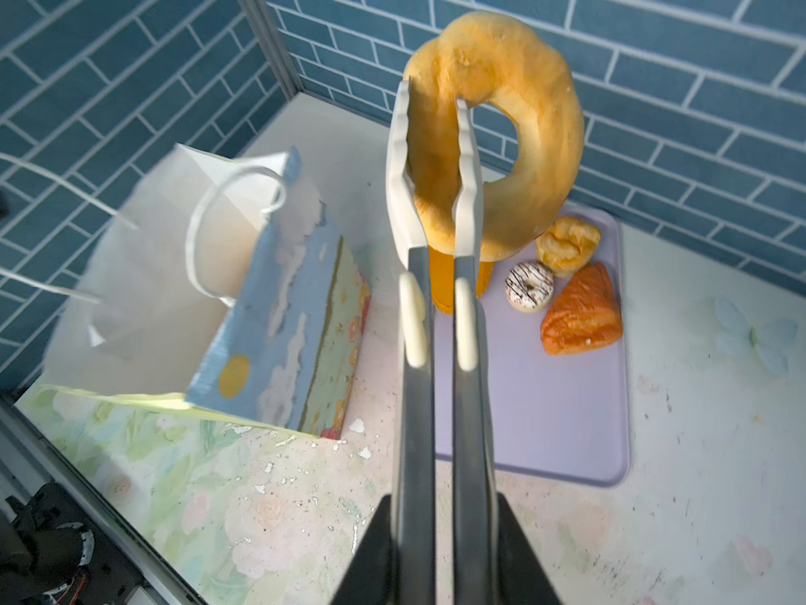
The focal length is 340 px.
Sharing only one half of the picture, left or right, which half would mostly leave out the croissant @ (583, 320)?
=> left
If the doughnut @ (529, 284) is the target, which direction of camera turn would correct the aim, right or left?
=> right
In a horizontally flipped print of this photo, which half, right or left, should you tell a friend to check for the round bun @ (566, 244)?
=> left
